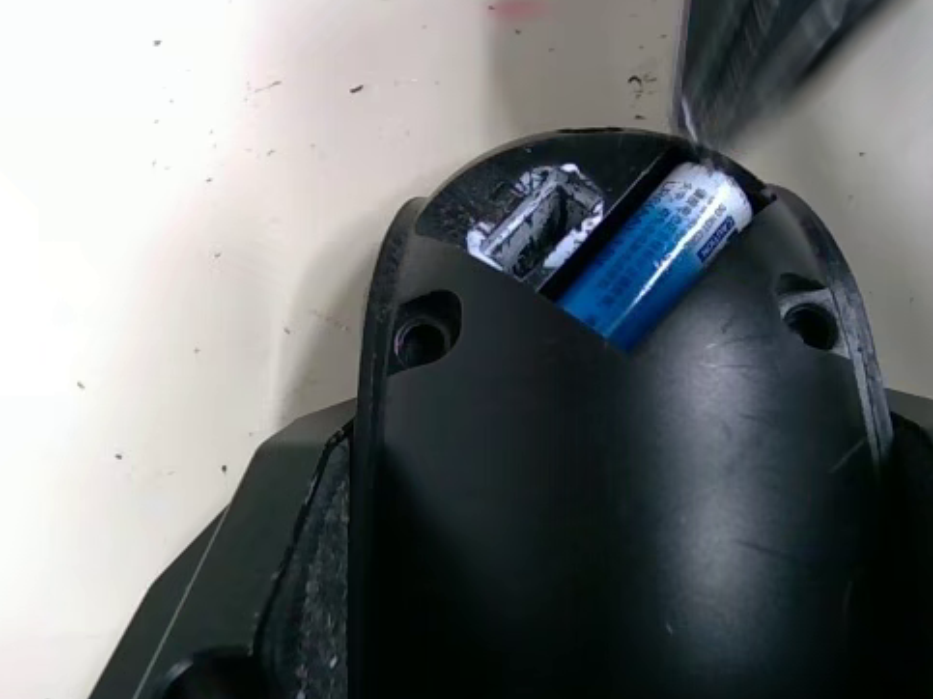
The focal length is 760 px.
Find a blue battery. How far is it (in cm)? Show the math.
Location: (677, 232)
Opposite edges: (626, 224), (692, 283)
Size in pixels = √((692 - 626)² + (283 - 224)²) = 89 px
Physical size ≈ 1.0 cm
Distance = focal length × physical size / size in pixels = 760 × 1.0 / 89 = 8.5 cm
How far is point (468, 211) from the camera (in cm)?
9.1
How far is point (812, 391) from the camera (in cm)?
7.9
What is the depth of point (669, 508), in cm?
7.3
